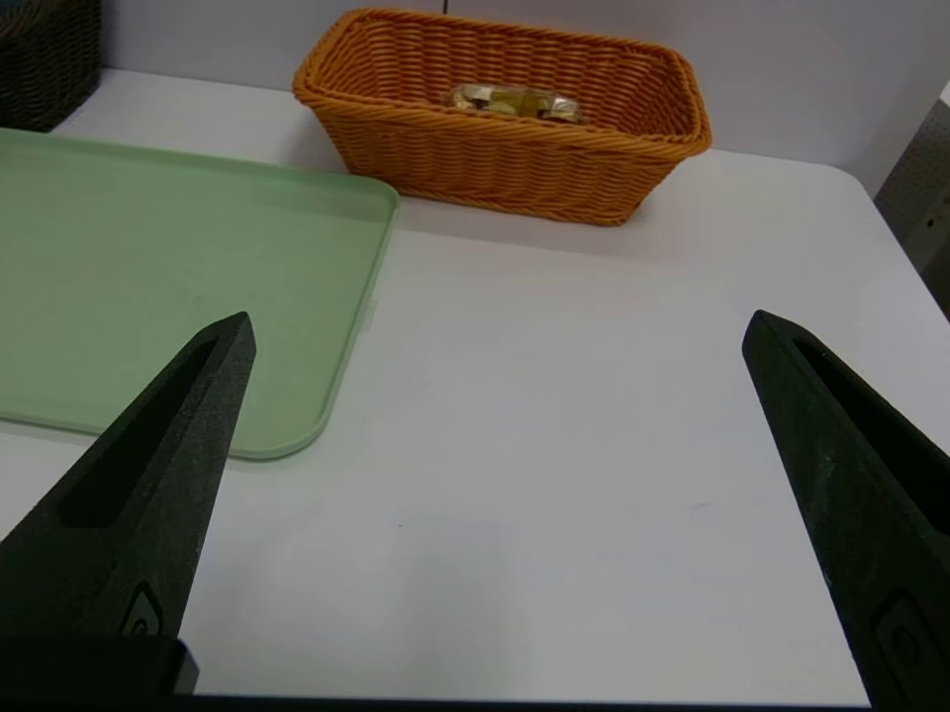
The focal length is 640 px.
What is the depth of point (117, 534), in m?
0.071
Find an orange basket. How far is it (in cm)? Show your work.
Location: (561, 171)
Endpoints: (293, 90), (708, 144)
Size in the image = sqrt((708 - 293)^2 + (144 - 90)^2) = 418 px
Physical size ≈ 28.2 cm
Depth = focal length * physical size / size in the image = 640 * 28.2 / 418 = 43.2 cm
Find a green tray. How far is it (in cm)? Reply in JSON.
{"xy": [25, 260], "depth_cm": 41.6}
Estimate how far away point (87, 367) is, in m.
0.357
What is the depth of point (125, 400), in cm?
34.4
